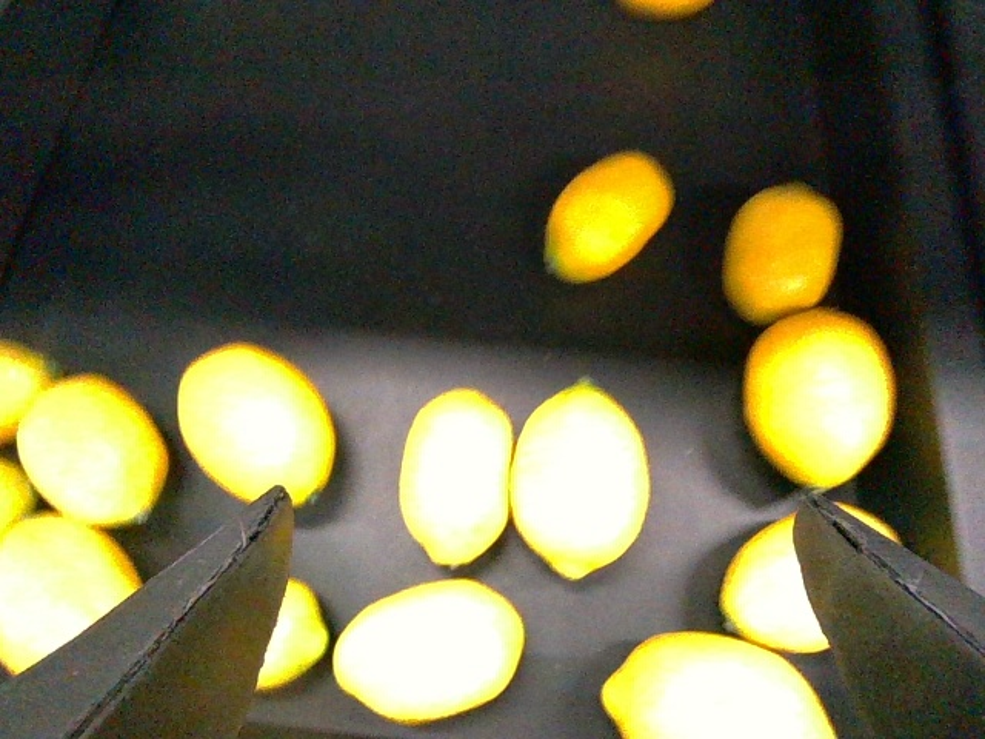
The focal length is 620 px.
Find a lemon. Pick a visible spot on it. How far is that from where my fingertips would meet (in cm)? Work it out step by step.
Where the fingertips would meet: pixel (541, 514), depth ≈ 10.0 cm
Lemon: pixel (428, 653), depth ≈ 24.0 cm
Forward = object depth - fingertip depth = 24.0 - 10.0 = 14.0 cm
Right of the fingertips ≈ -3.3 cm
Down from the fingertips ≈ 8.6 cm
Distance = sqrt(forward^2 + right^2 + down^2) = sqrt(14.0^2 + (-3.3)^2 + 8.6^2) = 16.8 cm
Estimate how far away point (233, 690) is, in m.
0.081
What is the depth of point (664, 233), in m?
0.362
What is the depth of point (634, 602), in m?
0.282
